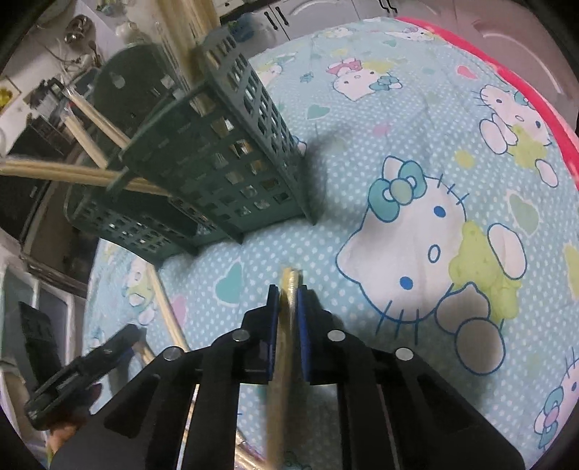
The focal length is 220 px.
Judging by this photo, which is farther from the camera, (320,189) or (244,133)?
(320,189)

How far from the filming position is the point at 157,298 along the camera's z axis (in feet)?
0.58

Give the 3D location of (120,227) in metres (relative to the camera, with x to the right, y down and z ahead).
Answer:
(-0.134, -0.008, 0.141)

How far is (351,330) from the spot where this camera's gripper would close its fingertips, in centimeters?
4.2

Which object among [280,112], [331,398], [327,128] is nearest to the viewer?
[331,398]

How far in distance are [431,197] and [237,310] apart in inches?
5.55

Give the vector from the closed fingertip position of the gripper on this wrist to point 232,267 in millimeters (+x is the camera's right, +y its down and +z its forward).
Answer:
(-41, -15, 26)

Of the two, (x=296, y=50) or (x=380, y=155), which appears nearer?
(x=380, y=155)

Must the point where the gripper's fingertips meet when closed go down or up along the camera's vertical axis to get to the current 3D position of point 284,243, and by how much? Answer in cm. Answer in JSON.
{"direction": "up", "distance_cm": 3.3}

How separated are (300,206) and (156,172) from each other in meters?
0.08

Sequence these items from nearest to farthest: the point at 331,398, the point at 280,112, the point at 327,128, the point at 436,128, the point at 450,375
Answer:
the point at 450,375
the point at 331,398
the point at 436,128
the point at 327,128
the point at 280,112

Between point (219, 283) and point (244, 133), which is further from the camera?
point (219, 283)

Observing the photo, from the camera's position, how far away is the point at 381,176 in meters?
0.13

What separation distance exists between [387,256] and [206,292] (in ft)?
0.42

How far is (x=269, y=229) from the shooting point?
0.509ft

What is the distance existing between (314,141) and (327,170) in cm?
3.8

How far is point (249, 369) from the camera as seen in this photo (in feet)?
0.21

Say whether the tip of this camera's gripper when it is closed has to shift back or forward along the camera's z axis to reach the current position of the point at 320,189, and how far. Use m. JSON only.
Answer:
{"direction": "forward", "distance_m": 0.019}

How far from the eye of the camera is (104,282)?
0.866 feet

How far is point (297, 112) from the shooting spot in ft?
0.66

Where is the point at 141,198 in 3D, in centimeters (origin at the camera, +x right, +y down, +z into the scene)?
(-9.8, -2.7, 12.4)

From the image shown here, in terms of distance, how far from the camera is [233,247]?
6.44 inches

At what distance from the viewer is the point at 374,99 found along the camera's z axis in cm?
16.4

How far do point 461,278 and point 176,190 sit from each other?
0.530 ft

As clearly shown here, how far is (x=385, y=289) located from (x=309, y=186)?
8.7 cm

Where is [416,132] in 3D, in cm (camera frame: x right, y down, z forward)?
(9.6, -7.9, 13.1)

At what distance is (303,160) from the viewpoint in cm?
16.6
